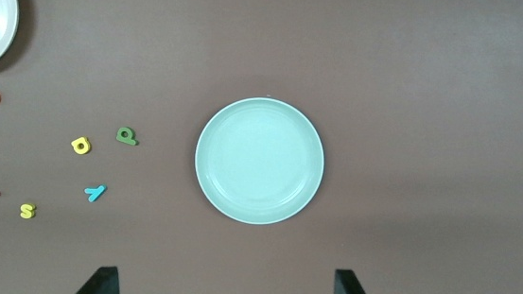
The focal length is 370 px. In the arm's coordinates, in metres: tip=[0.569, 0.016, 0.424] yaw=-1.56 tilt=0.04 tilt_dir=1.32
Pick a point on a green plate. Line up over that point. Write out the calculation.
Green plate: pixel (258, 156)
Where the gripper would land: (254, 153)
Offset right in the image ~ 0.007 m
Offset up in the image ~ -0.005 m
Image right, in the arm's axes = (cos(yaw), sin(yaw)) = (cos(-1.56), sin(-1.56)) = (0.011, -1.000)
Image up, in the arm's axes = (-sin(yaw), cos(yaw)) = (1.000, 0.011)
Move = offset right * image right + offset up * image up = 0.007 * (0.011, -1.000) + (-0.005) * (1.000, 0.011) = (-0.005, -0.007) m
Goal = tip + move = (0.569, 0.016) + (-0.005, -0.007) = (0.564, 0.009) m
Length of the move = sqrt((-0.005)**2 + (-0.007)**2) = 0.009 m
Lined up before the move (within 0.02 m)? 0.009 < 0.02, so yes
